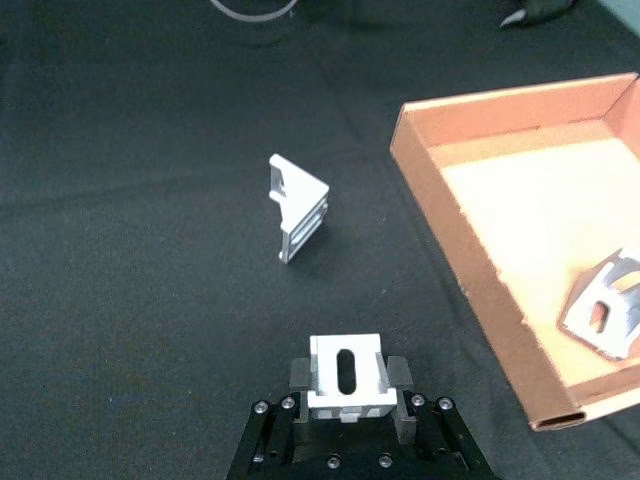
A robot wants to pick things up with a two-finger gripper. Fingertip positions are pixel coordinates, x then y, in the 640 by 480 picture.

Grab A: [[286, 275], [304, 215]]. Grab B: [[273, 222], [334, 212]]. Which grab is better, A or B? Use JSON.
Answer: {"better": "B", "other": "finger_hits_object"}

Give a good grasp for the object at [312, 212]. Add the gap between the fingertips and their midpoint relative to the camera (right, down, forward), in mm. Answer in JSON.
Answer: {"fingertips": [[265, 220], [341, 212]], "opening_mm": 47, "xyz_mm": [-9, -15, 241]}

